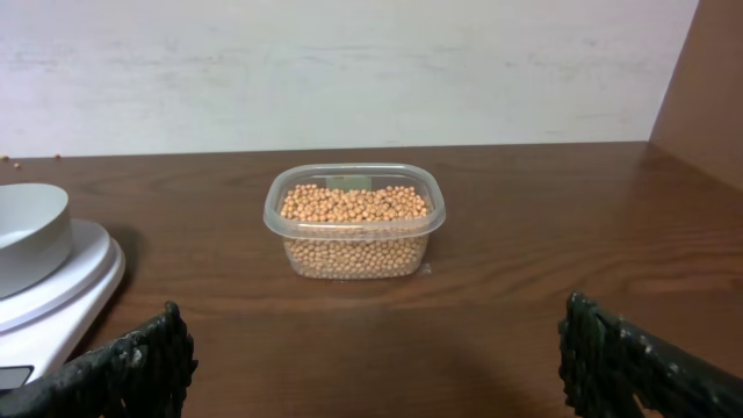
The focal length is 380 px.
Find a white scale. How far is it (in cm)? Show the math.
Location: (50, 312)
Edge pixels: (28, 288), (82, 337)
Apparent span = √((82 - 28)² + (337 - 288)²) = 73 px
Physical span ≈ 5.5 cm
Distance = focal length × physical span / apparent span = 380 × 5.5 / 73 = 28.6 cm
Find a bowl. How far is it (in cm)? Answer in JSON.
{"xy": [35, 214], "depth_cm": 33.1}
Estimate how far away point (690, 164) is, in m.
0.566
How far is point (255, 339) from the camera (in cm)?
29.6
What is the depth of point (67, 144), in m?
0.573
